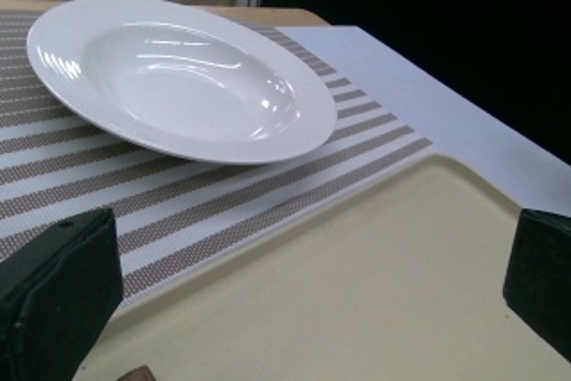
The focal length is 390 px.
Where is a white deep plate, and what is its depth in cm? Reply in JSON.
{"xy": [158, 69], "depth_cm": 31.1}
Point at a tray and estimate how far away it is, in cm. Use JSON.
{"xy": [345, 329], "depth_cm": 20.2}
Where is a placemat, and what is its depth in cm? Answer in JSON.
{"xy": [6, 166], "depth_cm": 20.7}
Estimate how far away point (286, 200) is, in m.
0.263
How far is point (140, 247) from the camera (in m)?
0.200
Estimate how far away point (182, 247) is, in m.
0.208
